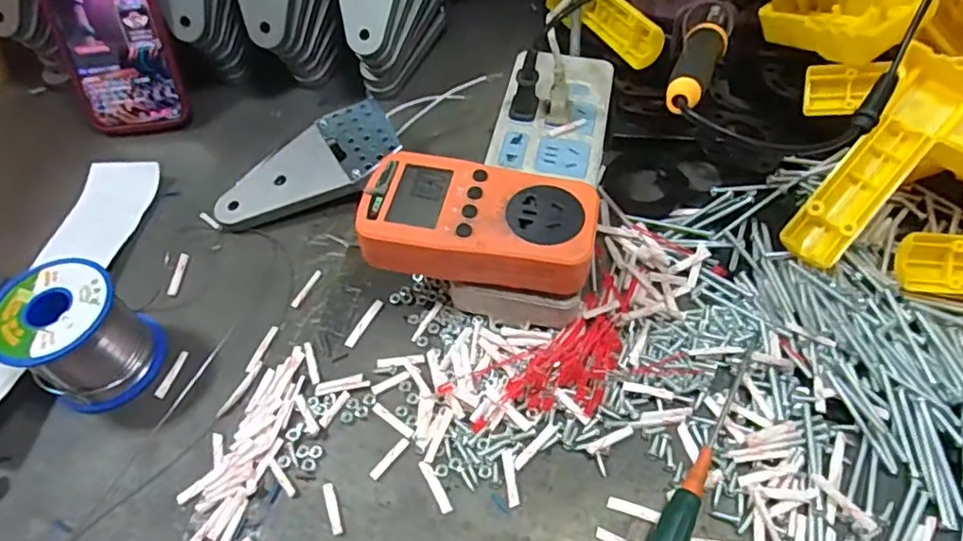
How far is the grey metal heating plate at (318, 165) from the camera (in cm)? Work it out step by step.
Edge pixels: (227, 229), (384, 111)
Physical span ≈ 14.1 cm
Span in pixels = √((384 - 227)² + (229 - 111)²) = 196 px
Focal length ≈ 610 px
Depth = focal length × physical span / span in pixels = 610 × 14.1 / 196 = 43.9 cm
